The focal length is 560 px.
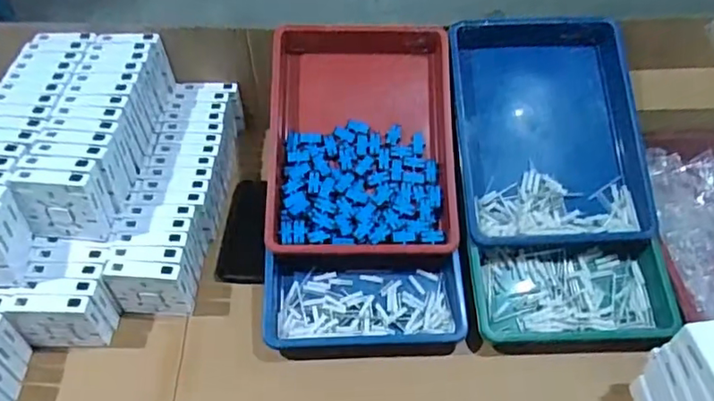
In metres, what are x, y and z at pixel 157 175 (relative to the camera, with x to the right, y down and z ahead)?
(-0.261, -0.032, 0.729)

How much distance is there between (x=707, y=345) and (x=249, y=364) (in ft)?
1.567

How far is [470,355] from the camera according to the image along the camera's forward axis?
65.3cm

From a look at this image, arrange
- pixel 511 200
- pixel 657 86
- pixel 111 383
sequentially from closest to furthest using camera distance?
1. pixel 111 383
2. pixel 511 200
3. pixel 657 86

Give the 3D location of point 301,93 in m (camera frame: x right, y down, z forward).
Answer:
(-0.077, -0.147, 0.763)

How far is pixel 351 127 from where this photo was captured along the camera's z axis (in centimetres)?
75.1

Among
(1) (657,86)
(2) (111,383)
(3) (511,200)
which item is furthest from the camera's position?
(1) (657,86)

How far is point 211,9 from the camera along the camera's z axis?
7.442 feet

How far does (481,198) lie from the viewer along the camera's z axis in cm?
72.4

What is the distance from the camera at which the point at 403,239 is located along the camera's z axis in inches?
27.40

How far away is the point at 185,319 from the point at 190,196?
0.154 metres

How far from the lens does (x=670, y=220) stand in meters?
0.751

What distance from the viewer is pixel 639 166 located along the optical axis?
72.2cm

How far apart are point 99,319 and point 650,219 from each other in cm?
67.4

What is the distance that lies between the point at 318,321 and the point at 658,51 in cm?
68.0

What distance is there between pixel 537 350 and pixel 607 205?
8.47 inches

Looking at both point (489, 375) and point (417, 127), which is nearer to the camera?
point (489, 375)

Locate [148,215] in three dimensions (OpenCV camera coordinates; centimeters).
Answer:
(-26.0, 1.8, 69.2)

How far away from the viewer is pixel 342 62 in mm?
786

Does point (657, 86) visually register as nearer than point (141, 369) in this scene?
No

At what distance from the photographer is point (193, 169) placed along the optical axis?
0.735 m

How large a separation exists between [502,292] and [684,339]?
0.207m
